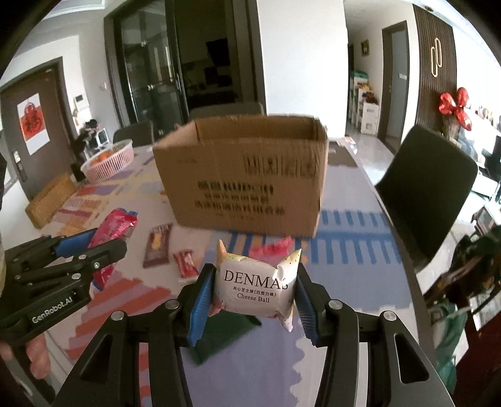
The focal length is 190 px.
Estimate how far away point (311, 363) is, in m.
0.153
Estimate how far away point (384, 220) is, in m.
0.297
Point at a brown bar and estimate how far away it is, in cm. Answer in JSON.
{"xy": [158, 247], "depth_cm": 28.7}
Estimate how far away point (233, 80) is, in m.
1.400
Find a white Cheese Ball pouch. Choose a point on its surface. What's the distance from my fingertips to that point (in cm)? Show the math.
Where the fingertips would meet: at (254, 268), depth ≈ 12.9 cm
White Cheese Ball pouch: at (255, 288), depth ≈ 9.6 cm
Forward = object depth − fingertip depth = 9.6 − 12.9 = -3.3 cm
Right of the fingertips ≈ 0.0 cm
Down from the fingertips ≈ 0.2 cm
Straight-line distance = √(forward² + right² + down²) = √((-3.3)² + 0.0² + 0.2²) = 3.3 cm
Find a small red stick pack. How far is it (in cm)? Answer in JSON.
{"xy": [186, 265], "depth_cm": 24.8}
